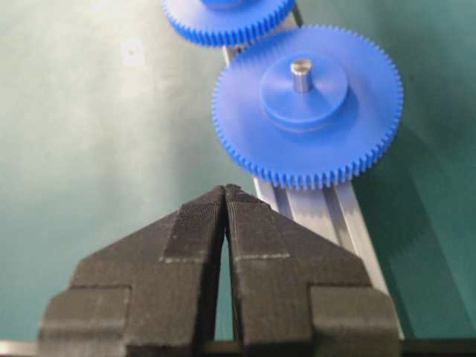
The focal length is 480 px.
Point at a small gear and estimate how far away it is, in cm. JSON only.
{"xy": [308, 103], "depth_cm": 29.0}
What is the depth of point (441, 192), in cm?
31.2
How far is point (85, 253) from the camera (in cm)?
34.2
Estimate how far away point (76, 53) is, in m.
0.435
